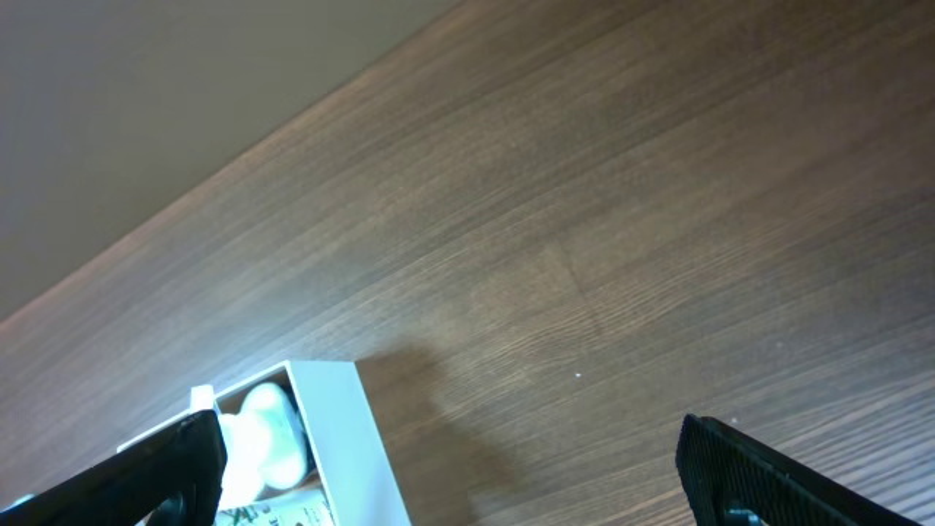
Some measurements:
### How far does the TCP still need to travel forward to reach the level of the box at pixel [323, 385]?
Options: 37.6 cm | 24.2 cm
24.2 cm

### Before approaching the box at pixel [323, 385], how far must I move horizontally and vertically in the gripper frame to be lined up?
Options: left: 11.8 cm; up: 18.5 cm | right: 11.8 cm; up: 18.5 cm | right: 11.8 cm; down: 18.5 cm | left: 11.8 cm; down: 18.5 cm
left: 11.8 cm; down: 18.5 cm

